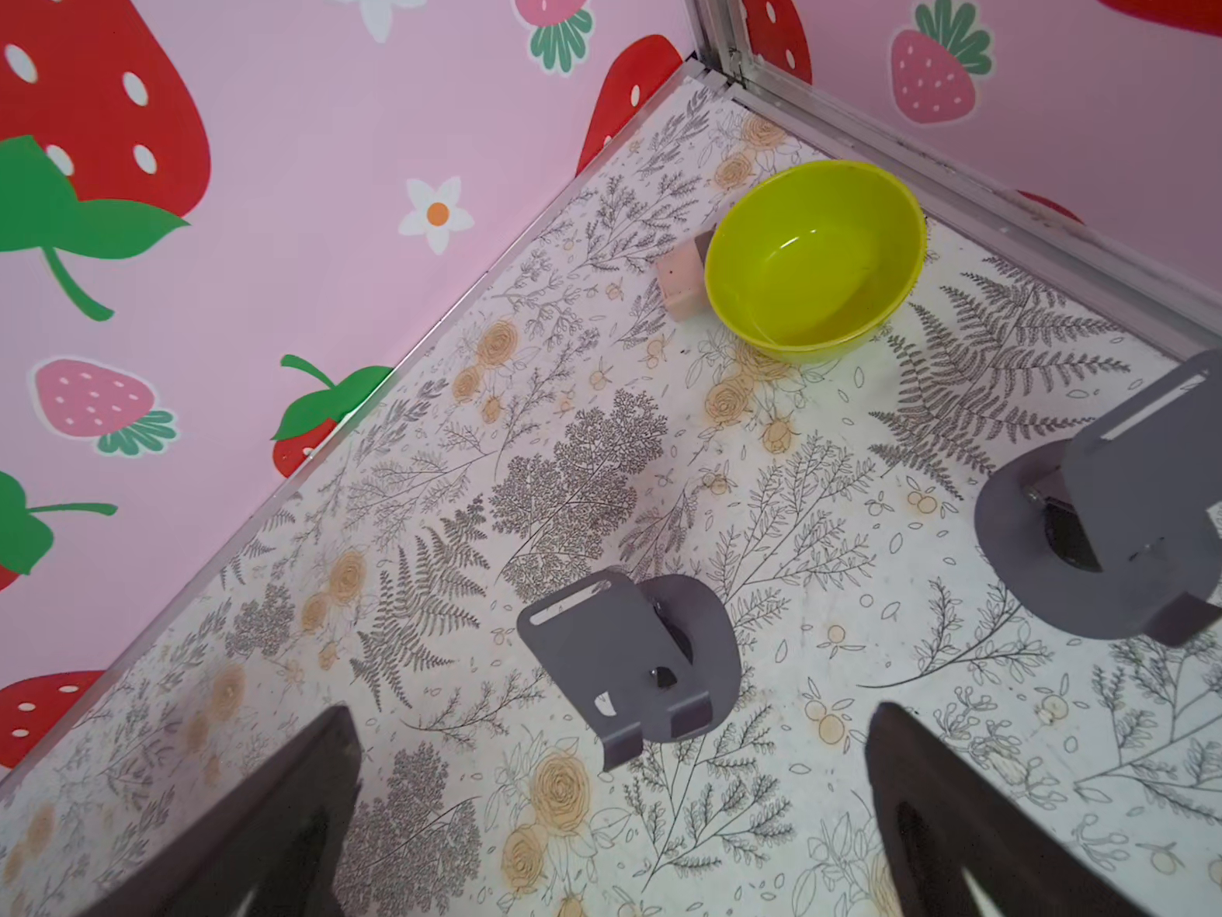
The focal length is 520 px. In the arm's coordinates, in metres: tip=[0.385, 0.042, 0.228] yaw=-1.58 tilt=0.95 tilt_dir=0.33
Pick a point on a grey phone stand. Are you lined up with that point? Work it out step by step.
Grey phone stand: at (1105, 546)
Going straight down, the gripper lands at: (783, 697)
Error right in the image ≈ 0.125 m
Error up in the image ≈ 0.046 m
Image right, in the arm's axes = (cos(yaw), sin(yaw)) = (cos(-1.58), sin(-1.58)) = (-0.009, -1.000)
Image up, in the arm's axes = (-sin(yaw), cos(yaw)) = (1.000, -0.009)
Move = error right · image right + error up · image up = 0.125 · (-0.009, -1.000) + 0.046 · (1.000, -0.009) = (0.045, -0.125) m
Goal = tip + move = (0.385, 0.042) + (0.045, -0.125) = (0.430, -0.083) m
Length of the move = √(0.045² + (-0.125)²) = 0.133 m
Lined up (within 0.02 m)? 0.133 ≥ 0.02, so no
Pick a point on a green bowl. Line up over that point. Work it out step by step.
Green bowl: at (815, 262)
Going straight down, the gripper lands at: (783, 697)
Error right in the image ≈ 0.054 m
Error up in the image ≈ 0.231 m
Image right, in the arm's axes = (cos(yaw), sin(yaw)) = (cos(-1.58), sin(-1.58)) = (-0.009, -1.000)
Image up, in the arm's axes = (-sin(yaw), cos(yaw)) = (1.000, -0.009)
Move = error right · image right + error up · image up = 0.054 · (-0.009, -1.000) + 0.231 · (1.000, -0.009) = (0.231, -0.056) m
Goal = tip + move = (0.385, 0.042) + (0.231, -0.056) = (0.616, -0.014) m
Length of the move = √(0.231² + (-0.056)²) = 0.238 m
Lined up already (within 0.02 m)? 0.238 ≥ 0.02, so no
